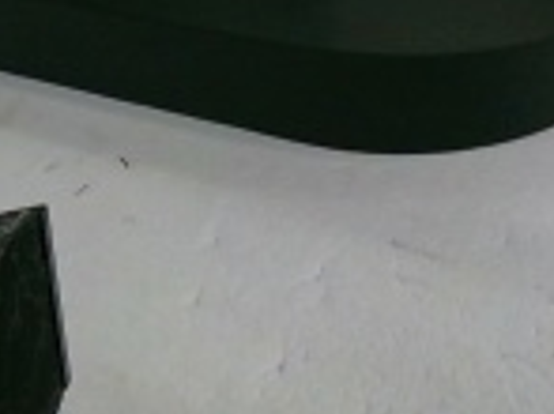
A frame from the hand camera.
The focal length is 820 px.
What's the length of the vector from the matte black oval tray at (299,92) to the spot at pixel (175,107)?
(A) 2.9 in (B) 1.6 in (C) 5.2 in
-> B
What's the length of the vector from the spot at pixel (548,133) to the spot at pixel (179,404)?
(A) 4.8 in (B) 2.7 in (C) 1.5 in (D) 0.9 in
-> A
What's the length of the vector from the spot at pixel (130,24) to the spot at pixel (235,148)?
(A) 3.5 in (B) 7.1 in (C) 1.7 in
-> C
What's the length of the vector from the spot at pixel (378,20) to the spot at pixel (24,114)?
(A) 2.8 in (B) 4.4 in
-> B
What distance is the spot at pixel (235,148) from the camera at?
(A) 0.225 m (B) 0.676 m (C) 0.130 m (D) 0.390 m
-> A
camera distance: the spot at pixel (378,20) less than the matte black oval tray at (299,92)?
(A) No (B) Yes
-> A
